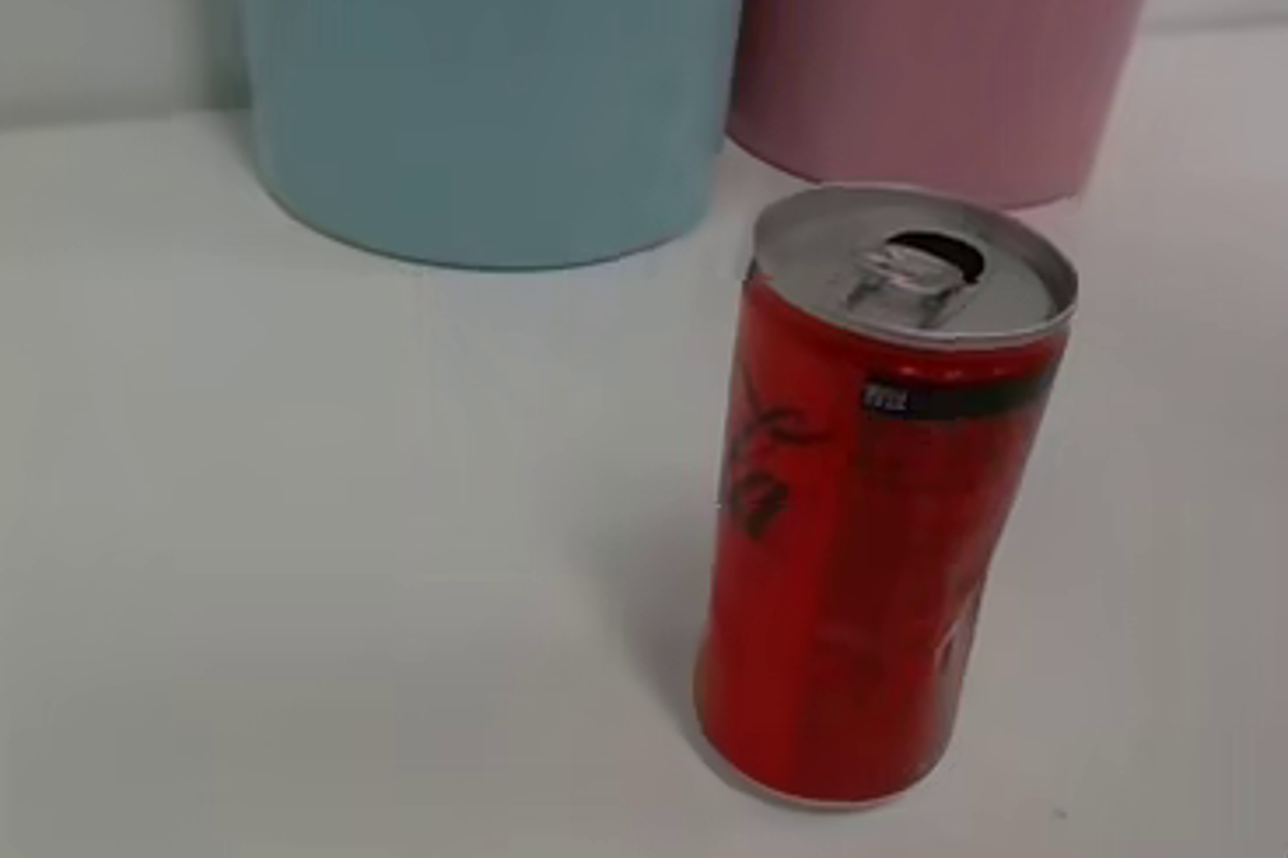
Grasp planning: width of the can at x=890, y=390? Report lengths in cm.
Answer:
About 5 cm
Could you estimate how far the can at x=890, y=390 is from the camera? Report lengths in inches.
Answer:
About 8 in
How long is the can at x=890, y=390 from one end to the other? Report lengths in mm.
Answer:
About 109 mm
